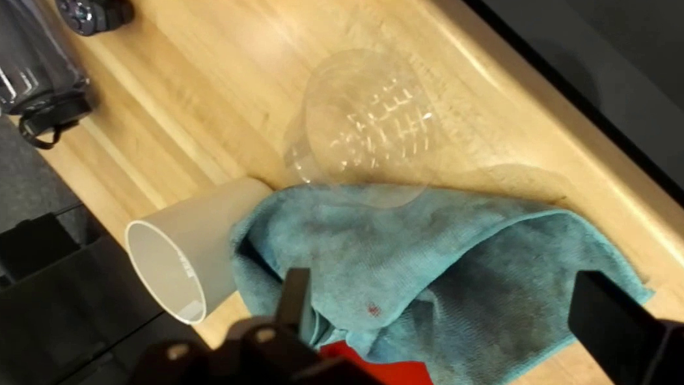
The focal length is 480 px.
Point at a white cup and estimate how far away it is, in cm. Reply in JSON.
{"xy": [176, 238], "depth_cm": 35.6}
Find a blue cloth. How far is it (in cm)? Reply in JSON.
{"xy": [442, 272], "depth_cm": 28.2}
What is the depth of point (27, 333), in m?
2.026
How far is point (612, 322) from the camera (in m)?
0.136
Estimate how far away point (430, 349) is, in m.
0.294
